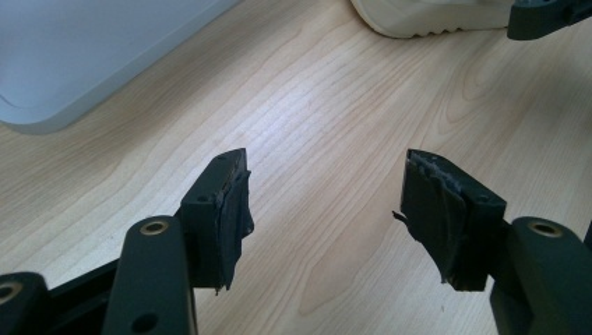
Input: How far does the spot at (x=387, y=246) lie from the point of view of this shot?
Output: 18.4cm.
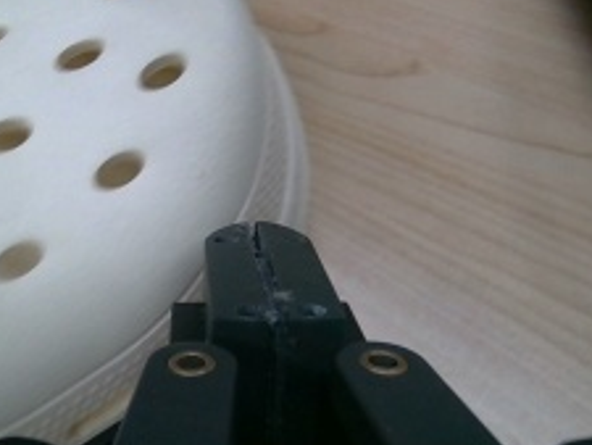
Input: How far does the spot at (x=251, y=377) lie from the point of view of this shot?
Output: 7.8cm.
